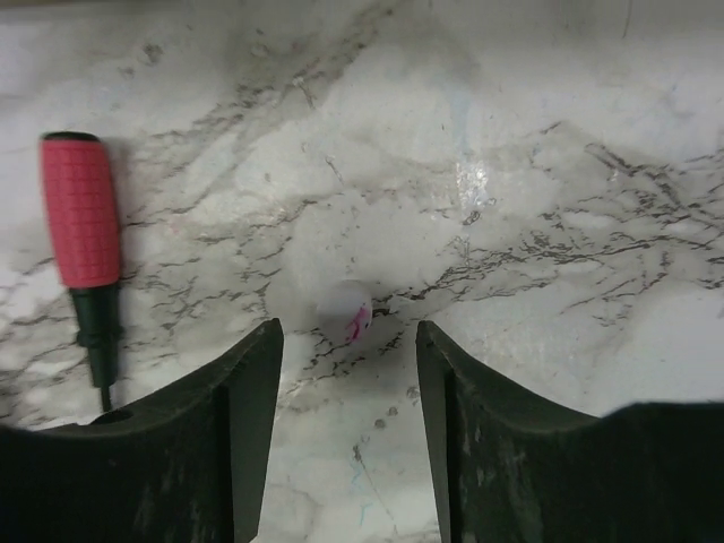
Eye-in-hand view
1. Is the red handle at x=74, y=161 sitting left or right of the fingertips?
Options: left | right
left
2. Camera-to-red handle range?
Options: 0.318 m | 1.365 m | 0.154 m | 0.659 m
0.154 m
